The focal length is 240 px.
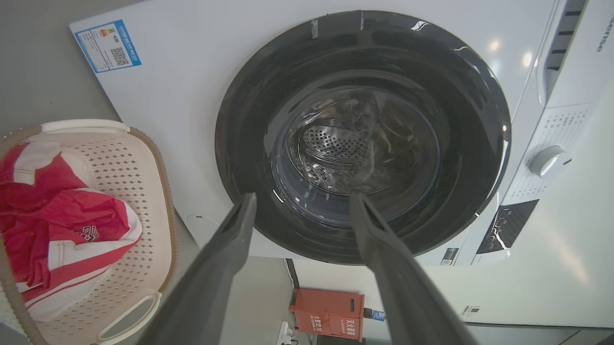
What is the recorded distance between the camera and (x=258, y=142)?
0.409 m

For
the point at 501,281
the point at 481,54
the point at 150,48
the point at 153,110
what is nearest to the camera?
the point at 481,54

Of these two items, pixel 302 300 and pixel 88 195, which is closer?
pixel 88 195

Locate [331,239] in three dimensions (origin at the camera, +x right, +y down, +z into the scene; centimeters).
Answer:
(6.0, 16.9, 52.6)

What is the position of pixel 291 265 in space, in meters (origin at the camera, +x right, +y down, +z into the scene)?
(-0.086, 0.630, 1.456)

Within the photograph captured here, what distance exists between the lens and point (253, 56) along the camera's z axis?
0.324 metres

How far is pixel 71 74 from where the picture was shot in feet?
1.238

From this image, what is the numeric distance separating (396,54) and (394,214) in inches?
12.49

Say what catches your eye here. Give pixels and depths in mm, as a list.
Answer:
- white dial (547,161): 361 mm
- red box (326,314): 1408 mm

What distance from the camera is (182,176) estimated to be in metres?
0.517

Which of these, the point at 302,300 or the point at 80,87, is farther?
the point at 302,300

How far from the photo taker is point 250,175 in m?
0.444

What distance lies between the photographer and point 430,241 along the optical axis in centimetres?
45.9

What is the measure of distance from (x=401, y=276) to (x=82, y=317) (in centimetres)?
49.4

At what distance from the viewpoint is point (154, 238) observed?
42.8 centimetres

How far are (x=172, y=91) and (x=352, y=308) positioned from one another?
4.950ft

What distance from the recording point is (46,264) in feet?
0.940

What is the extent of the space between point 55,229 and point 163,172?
0.160m
